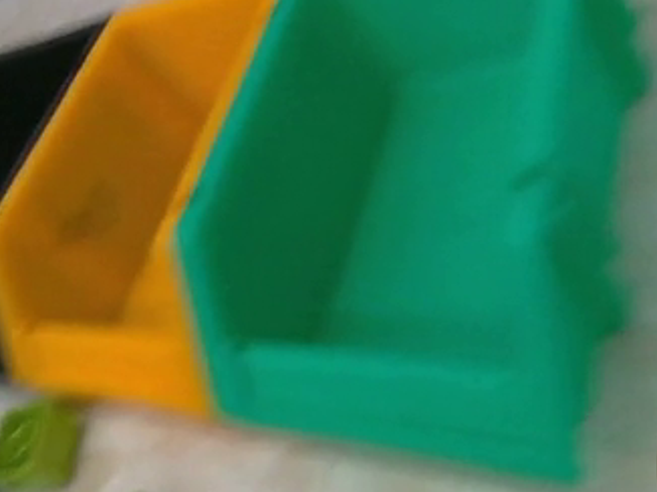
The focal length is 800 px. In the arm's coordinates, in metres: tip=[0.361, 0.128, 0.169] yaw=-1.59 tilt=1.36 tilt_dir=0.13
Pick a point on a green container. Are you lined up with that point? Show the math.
Green container: at (432, 226)
Spot straight below the gripper: below the image
Offset right in the image ~ -0.025 m
Offset up in the image ~ 0.158 m
Image right, in the arm's axes = (cos(yaw), sin(yaw)) = (cos(-1.59), sin(-1.59)) = (-0.019, -1.000)
Image up, in the arm's axes = (-sin(yaw), cos(yaw)) = (1.000, -0.019)
Move = offset right * image right + offset up * image up = -0.025 * (-0.019, -1.000) + 0.158 * (1.000, -0.019) = (0.158, 0.022) m
Goal = tip + move = (0.361, 0.128) + (0.158, 0.022) = (0.519, 0.150) m
Distance to move = sqrt(0.158**2 + 0.022**2) = 0.160 m
Lined up (within 0.02 m)? 0.160 >= 0.02, so no
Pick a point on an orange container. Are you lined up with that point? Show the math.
Orange container: at (109, 206)
Spot straight below the gripper: below the image
Offset right in the image ~ -0.167 m
Offset up in the image ~ 0.219 m
Image right, in the arm's axes = (cos(yaw), sin(yaw)) = (cos(-1.59), sin(-1.59)) = (-0.019, -1.000)
Image up, in the arm's axes = (-sin(yaw), cos(yaw)) = (1.000, -0.019)
Move = offset right * image right + offset up * image up = -0.167 * (-0.019, -1.000) + 0.219 * (1.000, -0.019) = (0.222, 0.163) m
Goal = tip + move = (0.361, 0.128) + (0.222, 0.163) = (0.583, 0.291) m
Distance to move = sqrt(0.222**2 + 0.163**2) = 0.275 m
Lined up (within 0.02 m)? 0.275 >= 0.02, so no
